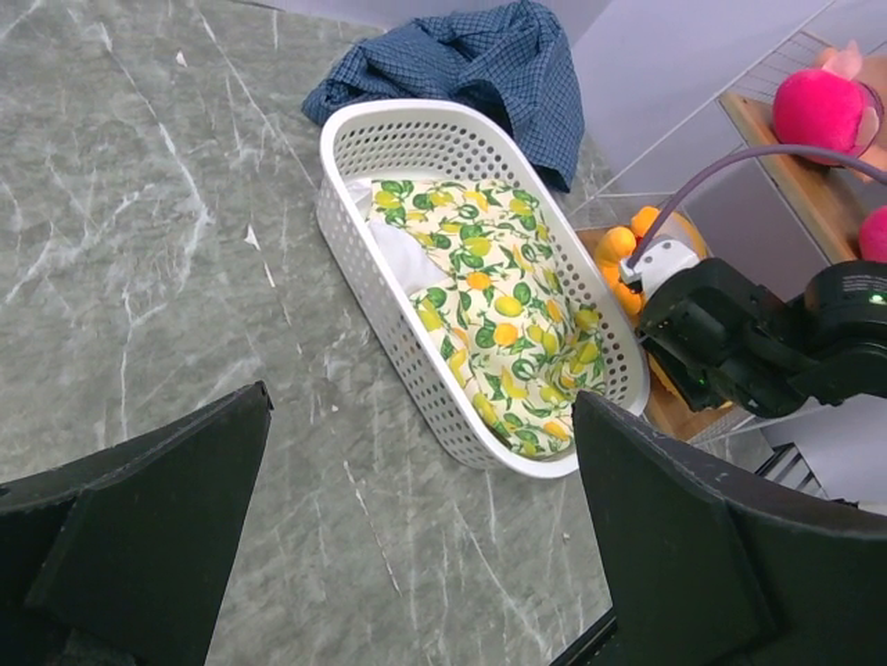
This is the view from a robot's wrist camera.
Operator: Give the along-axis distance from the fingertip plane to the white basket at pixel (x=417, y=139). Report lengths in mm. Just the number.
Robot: 414
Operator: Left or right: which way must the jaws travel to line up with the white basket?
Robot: left
